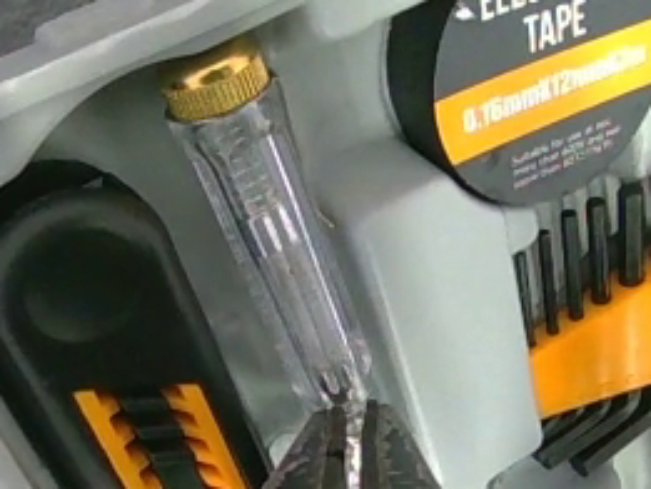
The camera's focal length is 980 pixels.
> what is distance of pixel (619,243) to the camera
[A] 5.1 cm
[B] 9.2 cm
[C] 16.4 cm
C
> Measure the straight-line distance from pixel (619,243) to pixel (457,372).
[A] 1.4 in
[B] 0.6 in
A
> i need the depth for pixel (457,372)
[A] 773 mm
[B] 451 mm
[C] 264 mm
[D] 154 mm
D
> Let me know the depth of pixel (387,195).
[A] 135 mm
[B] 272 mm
A
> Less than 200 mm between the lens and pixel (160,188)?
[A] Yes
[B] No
A
